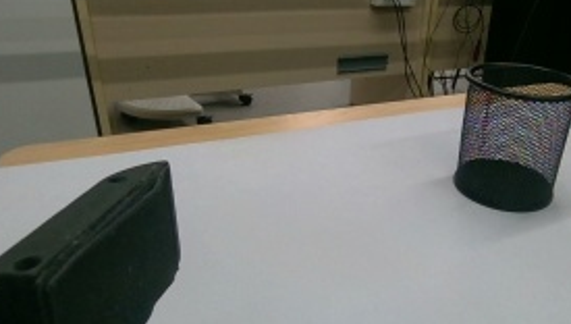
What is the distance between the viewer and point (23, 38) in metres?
1.245

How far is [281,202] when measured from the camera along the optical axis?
35.9 cm

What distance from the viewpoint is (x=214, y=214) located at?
34.5 cm

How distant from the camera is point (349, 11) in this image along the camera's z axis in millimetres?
1527

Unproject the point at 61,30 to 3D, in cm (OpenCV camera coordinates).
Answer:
(-59.0, -35.2, 126.9)

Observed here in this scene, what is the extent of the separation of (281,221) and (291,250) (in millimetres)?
35

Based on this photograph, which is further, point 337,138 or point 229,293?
point 337,138

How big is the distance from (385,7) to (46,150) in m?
1.329

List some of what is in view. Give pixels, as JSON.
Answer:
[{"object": "mesh cup", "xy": [518, 138]}]

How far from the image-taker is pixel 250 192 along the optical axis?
375mm

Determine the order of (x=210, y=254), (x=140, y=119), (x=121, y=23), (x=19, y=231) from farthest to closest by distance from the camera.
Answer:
(x=140, y=119)
(x=121, y=23)
(x=19, y=231)
(x=210, y=254)

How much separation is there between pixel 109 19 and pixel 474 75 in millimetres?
1207

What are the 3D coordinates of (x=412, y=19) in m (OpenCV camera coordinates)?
(0.469, -0.526, 1.607)

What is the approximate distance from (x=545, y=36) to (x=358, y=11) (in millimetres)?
625

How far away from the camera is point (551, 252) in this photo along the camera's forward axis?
0.957ft

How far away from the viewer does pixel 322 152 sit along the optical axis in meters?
0.440

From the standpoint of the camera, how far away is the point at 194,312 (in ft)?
0.848

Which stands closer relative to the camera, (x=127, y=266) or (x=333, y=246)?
(x=127, y=266)
